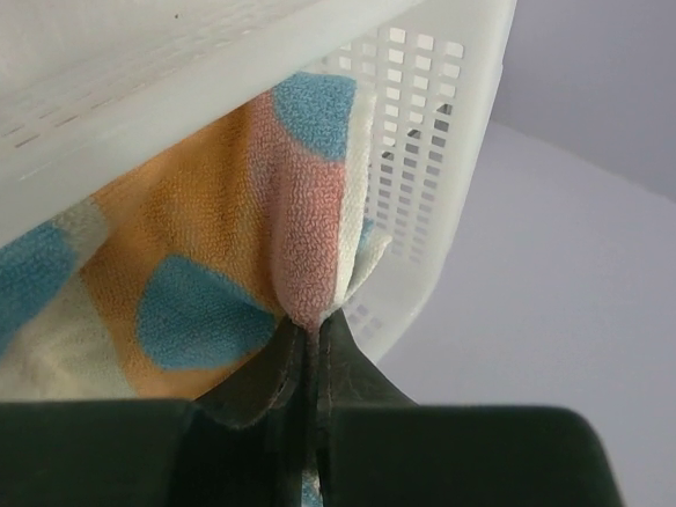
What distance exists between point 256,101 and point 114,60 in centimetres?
8.4

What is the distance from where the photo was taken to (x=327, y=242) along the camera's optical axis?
0.118 meters

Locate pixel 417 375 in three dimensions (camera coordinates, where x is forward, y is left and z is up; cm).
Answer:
(34.8, -6.0, -9.3)

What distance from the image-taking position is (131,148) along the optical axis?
9.5 cm

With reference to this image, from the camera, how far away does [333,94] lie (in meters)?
0.124

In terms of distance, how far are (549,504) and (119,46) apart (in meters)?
0.201

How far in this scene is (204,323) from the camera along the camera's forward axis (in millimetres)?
146

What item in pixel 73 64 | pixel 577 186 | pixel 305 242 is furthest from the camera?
pixel 577 186

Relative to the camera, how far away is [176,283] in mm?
147

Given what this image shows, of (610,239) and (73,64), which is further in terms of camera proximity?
(610,239)

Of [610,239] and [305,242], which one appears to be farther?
[610,239]

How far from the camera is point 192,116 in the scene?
102 mm

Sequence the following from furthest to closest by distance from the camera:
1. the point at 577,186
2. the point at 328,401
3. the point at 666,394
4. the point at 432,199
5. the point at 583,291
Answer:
the point at 577,186 → the point at 583,291 → the point at 666,394 → the point at 432,199 → the point at 328,401

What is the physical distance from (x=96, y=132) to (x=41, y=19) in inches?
3.86

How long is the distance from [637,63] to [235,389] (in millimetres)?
443

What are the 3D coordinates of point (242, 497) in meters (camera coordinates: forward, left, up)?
(0.048, 0.010, -0.026)

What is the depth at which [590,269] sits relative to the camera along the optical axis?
0.401m

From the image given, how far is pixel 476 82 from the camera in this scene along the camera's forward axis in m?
0.206

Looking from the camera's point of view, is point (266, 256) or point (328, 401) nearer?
point (328, 401)

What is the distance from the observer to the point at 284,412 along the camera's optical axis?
6.6 cm

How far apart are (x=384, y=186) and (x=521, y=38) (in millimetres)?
261

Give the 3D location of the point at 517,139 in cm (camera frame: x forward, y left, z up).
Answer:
(50.2, -19.7, 12.5)

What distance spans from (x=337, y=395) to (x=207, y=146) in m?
0.093
